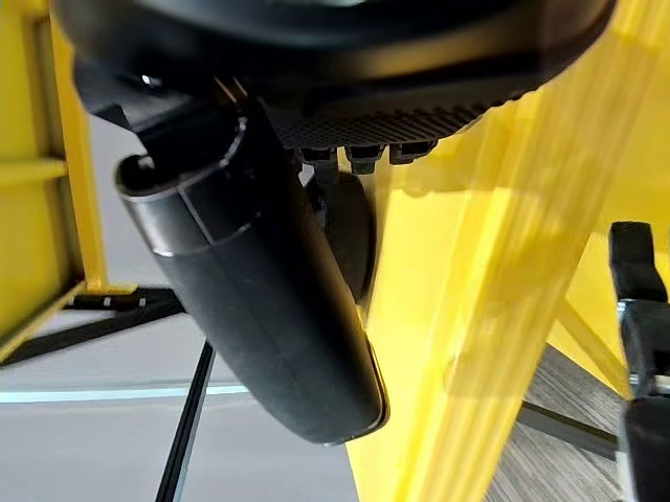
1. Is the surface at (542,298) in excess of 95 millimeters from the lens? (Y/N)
Y
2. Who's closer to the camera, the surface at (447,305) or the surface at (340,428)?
the surface at (340,428)
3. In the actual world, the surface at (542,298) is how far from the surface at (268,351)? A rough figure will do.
about 108 millimeters
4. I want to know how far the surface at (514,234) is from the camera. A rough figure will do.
about 109 millimeters
